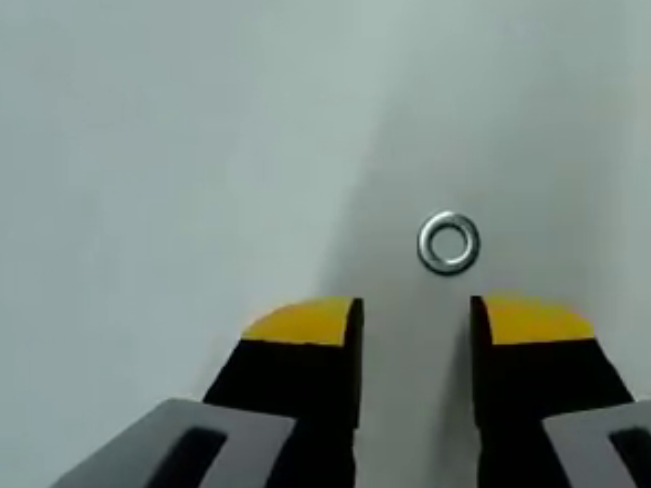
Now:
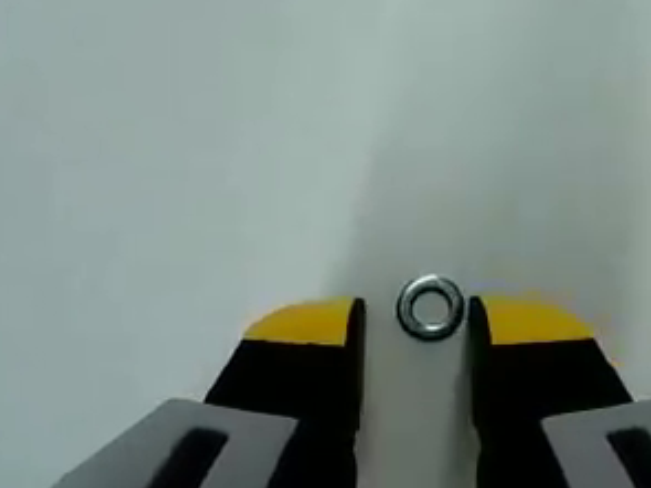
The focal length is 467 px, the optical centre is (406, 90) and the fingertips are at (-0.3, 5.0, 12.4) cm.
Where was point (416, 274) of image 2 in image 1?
[433, 214]
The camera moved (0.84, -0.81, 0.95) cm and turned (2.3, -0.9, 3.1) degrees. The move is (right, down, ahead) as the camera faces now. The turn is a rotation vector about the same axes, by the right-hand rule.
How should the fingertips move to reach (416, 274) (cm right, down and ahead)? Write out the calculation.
Same point in image 1: (433, 214)
Lens distortion: too large to triangulate
Depth ≈ 13.2 cm
Right of the camera ≈ 0.3 cm
Down from the camera ≈ 5.5 cm
Offset = (right, down, depth) − fingertips = (0.3, 5.5, 13.2) − (-0.3, 5.0, 12.4) = (0.6, 0.5, 0.8) cm
Would the fingertips close on that exact spot? maybe
